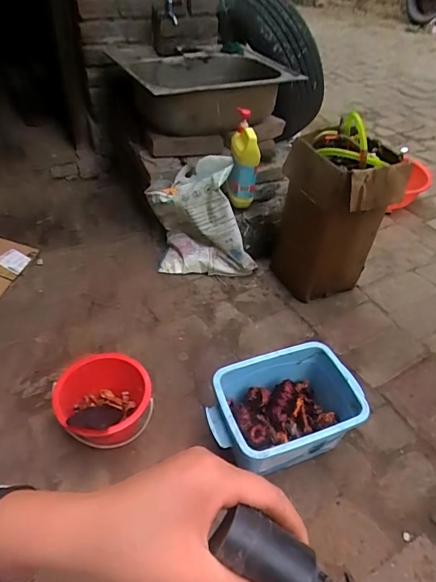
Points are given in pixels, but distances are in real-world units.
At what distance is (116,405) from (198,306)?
1.284ft

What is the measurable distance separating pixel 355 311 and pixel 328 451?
0.456 meters

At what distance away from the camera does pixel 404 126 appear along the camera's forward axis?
7.075 ft

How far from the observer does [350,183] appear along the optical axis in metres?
0.935

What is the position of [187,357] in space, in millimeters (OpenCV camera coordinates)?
(-77, 170, 1056)

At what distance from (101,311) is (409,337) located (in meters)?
0.849

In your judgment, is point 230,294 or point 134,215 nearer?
point 230,294

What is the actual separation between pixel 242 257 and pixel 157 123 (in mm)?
467

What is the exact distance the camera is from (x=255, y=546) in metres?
0.228

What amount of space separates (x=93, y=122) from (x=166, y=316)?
2.684 feet

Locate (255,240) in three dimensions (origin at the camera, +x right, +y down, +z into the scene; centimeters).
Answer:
(11.4, -15.5, 127.7)

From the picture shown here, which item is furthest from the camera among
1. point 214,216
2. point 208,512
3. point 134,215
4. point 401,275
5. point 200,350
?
point 134,215

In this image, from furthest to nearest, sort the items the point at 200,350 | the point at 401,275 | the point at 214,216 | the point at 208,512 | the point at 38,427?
the point at 401,275, the point at 214,216, the point at 200,350, the point at 38,427, the point at 208,512

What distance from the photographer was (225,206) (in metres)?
1.165

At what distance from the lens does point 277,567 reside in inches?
8.89

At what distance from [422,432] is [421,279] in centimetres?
56.7

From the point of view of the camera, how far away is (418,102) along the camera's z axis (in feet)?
7.957

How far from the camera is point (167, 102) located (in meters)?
1.122

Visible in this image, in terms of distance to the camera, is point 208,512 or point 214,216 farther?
point 214,216

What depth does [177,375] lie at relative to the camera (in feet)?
3.333

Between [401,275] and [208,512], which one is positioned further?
[401,275]

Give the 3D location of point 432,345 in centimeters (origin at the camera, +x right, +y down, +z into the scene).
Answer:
(57.4, 14.6, 110.9)

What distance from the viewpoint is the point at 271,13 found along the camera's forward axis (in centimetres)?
140.1
